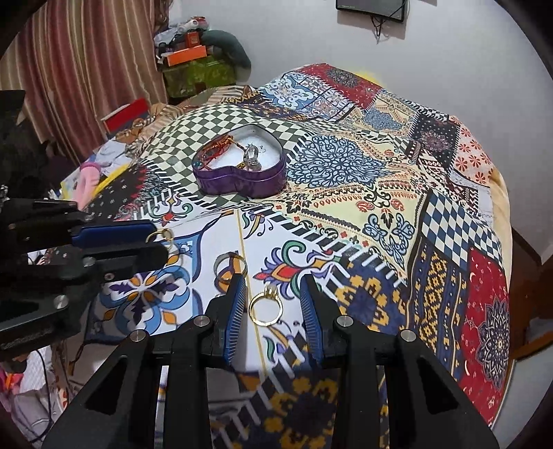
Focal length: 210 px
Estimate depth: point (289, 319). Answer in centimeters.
11.1
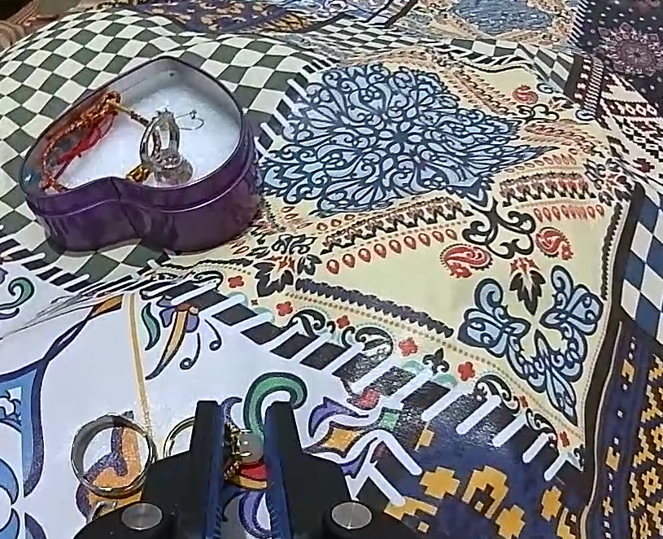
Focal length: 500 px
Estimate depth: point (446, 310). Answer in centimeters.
14.1
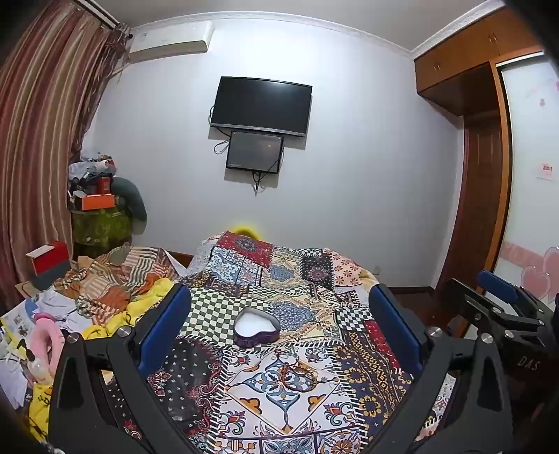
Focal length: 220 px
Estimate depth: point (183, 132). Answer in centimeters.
147.8
